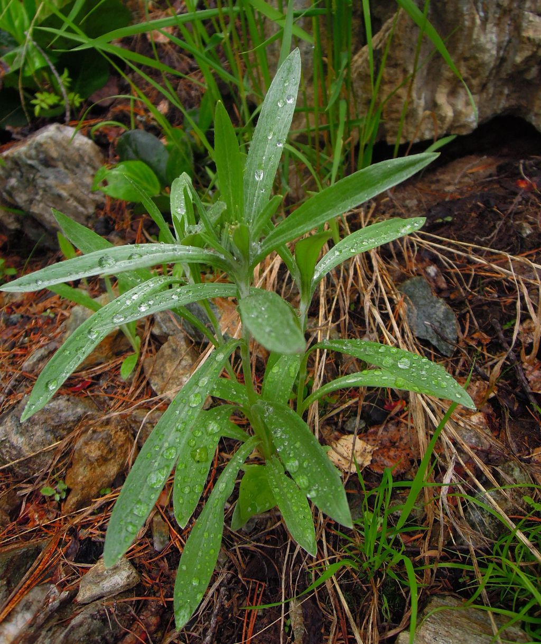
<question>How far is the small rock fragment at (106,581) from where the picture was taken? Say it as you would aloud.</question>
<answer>Eight inches.</answer>
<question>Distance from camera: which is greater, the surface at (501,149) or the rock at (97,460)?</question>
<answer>The surface at (501,149).</answer>
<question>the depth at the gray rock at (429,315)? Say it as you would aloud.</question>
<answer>Ten inches.</answer>
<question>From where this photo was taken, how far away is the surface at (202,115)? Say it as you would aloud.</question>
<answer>Thirteen inches.</answer>
